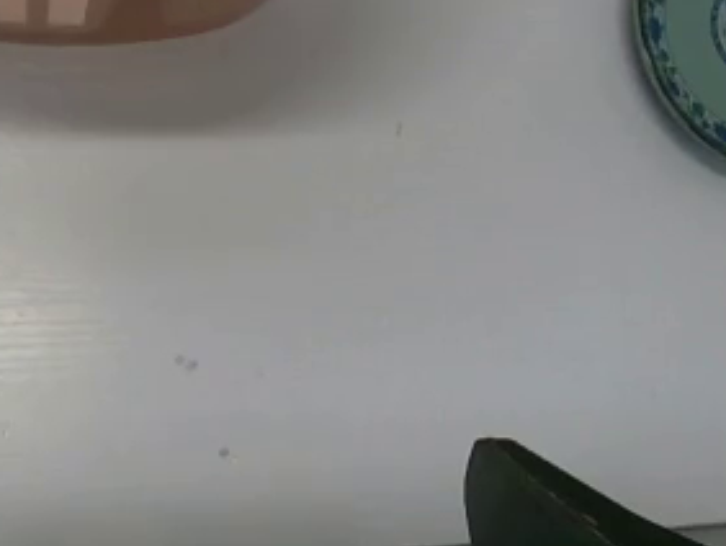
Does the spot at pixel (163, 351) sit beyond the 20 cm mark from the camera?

Yes

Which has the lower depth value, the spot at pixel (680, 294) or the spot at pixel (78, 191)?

spot at pixel (78, 191)

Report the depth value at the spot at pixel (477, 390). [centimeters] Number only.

45.7

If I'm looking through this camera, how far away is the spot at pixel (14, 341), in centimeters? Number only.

39.6

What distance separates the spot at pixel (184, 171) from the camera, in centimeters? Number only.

42.9

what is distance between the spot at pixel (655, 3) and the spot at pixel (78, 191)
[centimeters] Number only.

28.7

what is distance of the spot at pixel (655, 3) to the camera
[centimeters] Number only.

50.7

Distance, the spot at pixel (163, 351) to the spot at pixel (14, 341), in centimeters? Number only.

6.1

